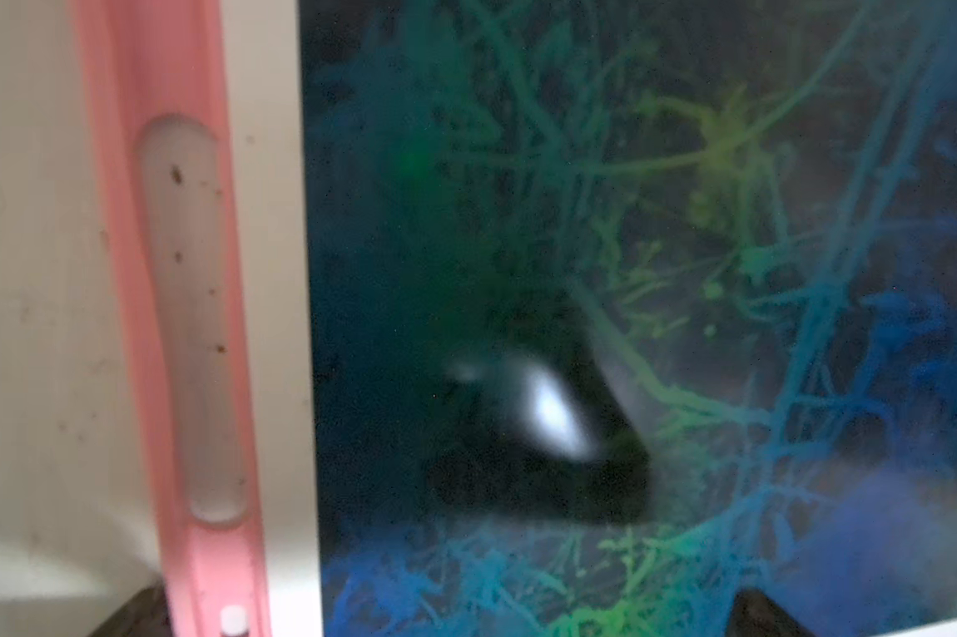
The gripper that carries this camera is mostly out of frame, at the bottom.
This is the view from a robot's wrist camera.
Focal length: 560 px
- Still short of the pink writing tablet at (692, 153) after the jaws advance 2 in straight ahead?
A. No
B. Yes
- A. No
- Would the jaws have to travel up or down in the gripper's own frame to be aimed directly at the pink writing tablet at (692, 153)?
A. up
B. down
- A. up
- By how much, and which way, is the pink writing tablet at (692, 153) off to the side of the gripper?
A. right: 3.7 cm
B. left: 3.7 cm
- A. right: 3.7 cm
